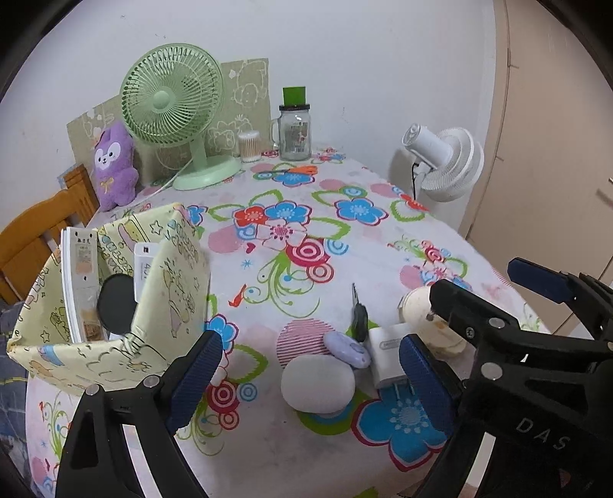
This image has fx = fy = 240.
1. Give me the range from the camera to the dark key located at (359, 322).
around 194 millimetres
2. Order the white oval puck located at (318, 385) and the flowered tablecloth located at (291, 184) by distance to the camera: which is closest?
the white oval puck
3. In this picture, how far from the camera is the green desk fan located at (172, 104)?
around 283 millimetres
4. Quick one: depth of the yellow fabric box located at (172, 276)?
around 149 millimetres
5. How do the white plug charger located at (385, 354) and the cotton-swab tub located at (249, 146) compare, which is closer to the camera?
the white plug charger
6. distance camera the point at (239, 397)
around 162 millimetres
